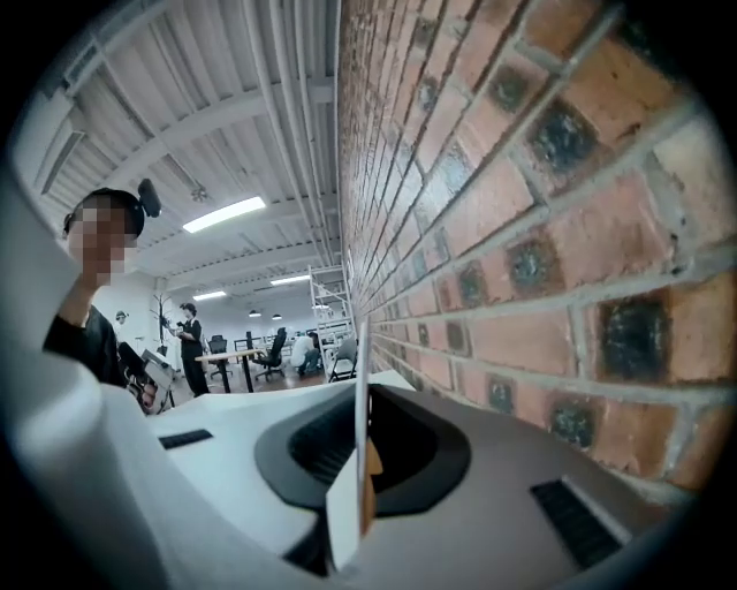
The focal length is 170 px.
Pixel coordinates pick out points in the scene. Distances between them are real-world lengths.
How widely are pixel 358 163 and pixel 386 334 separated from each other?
664 mm

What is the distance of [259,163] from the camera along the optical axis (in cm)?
152.4

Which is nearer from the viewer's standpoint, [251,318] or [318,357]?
[318,357]

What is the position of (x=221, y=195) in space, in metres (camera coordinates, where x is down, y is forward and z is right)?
(-1.341, 1.732, -1.990)

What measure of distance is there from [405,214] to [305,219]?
238.8cm

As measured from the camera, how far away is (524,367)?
11.1 cm

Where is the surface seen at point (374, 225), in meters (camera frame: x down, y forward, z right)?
(-0.222, 0.532, 0.018)

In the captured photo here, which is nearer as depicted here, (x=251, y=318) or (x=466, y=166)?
(x=466, y=166)

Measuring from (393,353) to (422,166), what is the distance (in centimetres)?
53.1

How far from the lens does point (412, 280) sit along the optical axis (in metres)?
0.325

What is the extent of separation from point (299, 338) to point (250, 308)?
76.05 inches

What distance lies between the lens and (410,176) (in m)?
0.248

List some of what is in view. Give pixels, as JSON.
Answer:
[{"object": "person", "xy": [86, 327]}, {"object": "card stand", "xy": [363, 379]}, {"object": "brick wall", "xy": [542, 231]}]

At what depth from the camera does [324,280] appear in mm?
3172

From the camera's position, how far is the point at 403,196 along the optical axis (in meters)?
0.291

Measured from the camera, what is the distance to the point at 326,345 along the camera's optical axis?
8.863ft

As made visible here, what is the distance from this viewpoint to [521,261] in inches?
4.25

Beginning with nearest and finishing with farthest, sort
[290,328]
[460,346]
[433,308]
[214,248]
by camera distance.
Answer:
[460,346], [433,308], [214,248], [290,328]
